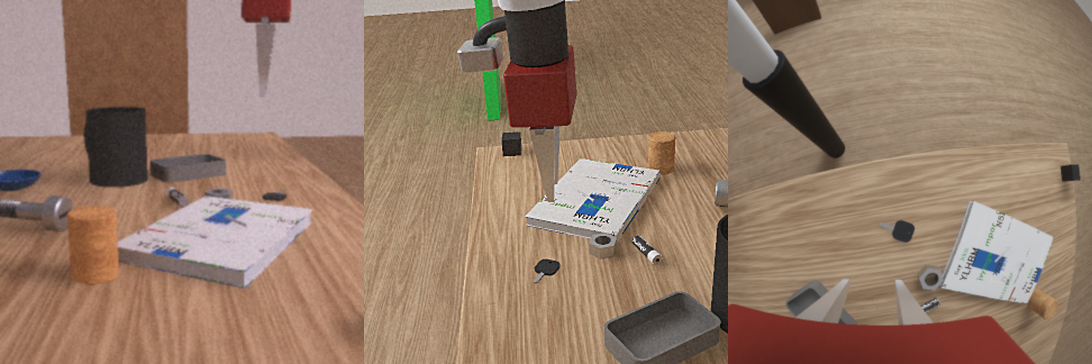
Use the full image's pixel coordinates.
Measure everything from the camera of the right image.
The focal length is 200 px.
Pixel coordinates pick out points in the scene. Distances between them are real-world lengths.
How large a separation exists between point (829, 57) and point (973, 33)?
95.5 centimetres

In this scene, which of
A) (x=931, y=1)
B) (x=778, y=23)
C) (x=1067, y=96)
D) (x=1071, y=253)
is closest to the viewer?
(x=1071, y=253)

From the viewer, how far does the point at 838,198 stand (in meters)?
0.254

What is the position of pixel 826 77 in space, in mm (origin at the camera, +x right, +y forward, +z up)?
(-418, 879, 572)

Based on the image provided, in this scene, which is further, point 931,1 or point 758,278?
point 931,1

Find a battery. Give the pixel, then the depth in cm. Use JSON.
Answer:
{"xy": [930, 305], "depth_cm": 24.8}

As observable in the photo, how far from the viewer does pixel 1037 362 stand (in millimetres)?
290

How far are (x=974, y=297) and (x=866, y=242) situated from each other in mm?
202

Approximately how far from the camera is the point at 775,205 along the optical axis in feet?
0.783

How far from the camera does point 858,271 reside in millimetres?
249

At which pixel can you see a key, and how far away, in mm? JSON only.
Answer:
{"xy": [901, 230], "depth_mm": 260}

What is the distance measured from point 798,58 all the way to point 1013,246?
4.254 feet

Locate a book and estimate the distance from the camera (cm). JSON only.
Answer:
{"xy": [986, 246], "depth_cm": 26.6}

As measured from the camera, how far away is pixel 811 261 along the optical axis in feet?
0.787

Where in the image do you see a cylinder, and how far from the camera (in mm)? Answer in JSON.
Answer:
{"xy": [1043, 304], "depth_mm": 248}

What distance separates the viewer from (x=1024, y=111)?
104.5cm

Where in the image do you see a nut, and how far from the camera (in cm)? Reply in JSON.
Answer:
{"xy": [934, 281], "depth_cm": 25.7}

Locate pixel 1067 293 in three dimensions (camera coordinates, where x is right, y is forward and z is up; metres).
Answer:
(0.394, 0.311, -0.239)

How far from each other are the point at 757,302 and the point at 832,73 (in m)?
1.048

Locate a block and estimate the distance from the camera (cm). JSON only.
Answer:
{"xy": [1070, 172], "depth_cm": 29.6}

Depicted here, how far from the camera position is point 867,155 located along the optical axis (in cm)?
87.5

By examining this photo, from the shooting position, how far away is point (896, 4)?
3.269ft
